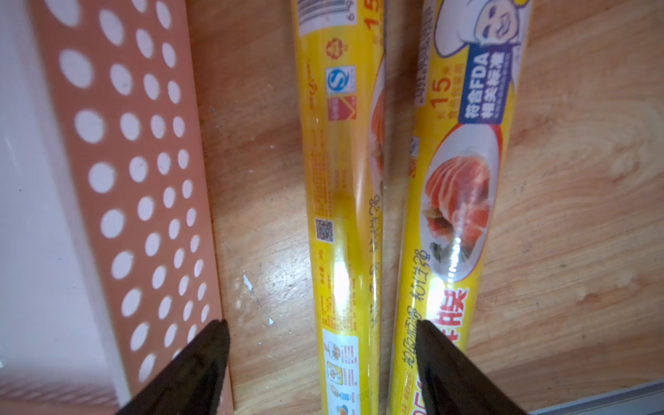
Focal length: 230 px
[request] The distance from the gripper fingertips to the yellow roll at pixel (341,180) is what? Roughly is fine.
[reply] Something like 6 cm.
